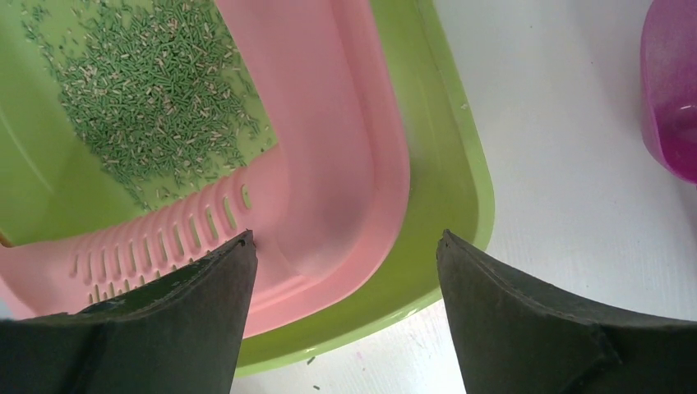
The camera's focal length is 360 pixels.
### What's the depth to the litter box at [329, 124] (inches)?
5.2 inches, roughly.

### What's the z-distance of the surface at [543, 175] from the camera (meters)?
I'd say 0.251 meters.

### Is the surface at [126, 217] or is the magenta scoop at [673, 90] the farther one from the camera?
The surface at [126, 217].

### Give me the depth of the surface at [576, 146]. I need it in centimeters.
Estimated at 24.3 centimeters.

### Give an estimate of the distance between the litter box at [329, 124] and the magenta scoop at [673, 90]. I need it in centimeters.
Approximately 22.4 centimeters.

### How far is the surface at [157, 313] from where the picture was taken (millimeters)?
71 millimeters or so.

